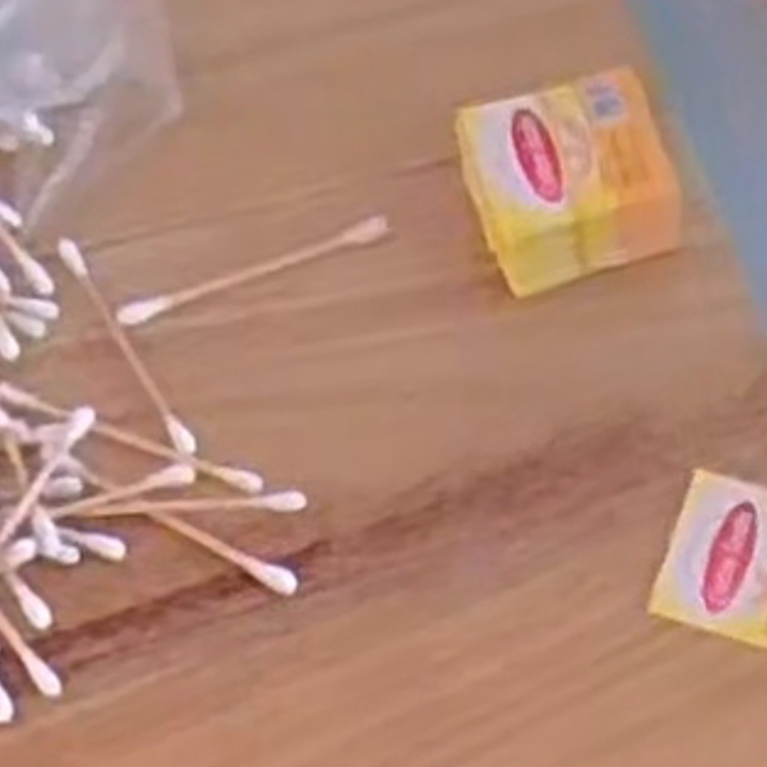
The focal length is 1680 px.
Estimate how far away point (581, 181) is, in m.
0.401
